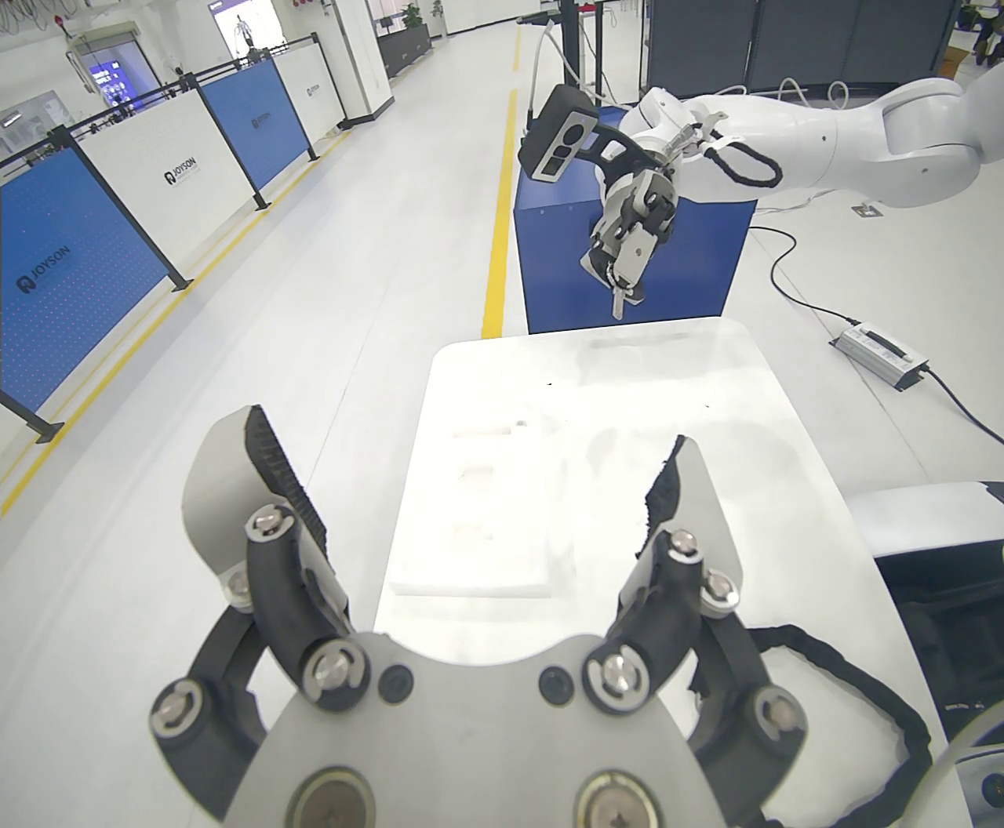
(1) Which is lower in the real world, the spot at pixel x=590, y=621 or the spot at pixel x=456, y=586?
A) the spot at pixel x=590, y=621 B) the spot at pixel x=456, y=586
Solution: A
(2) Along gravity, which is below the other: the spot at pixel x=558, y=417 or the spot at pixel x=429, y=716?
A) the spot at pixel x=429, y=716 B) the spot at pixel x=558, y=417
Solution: B
